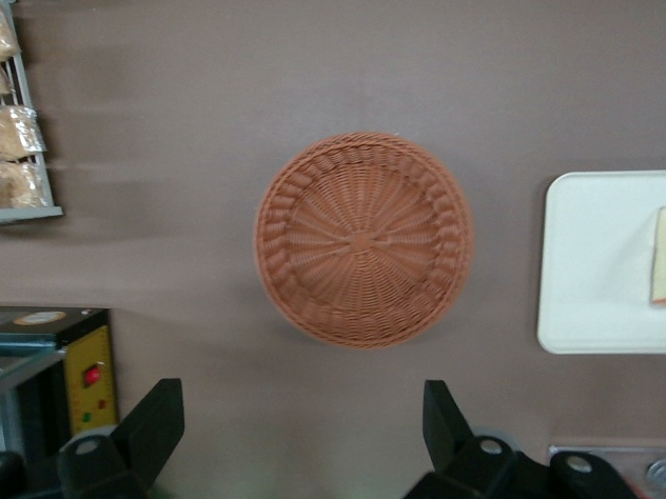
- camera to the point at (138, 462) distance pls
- about 116 millimeters
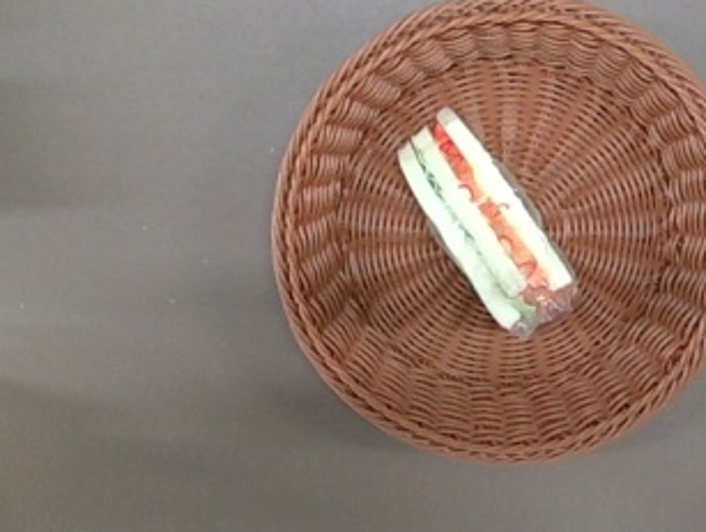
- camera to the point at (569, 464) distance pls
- about 623 millimeters
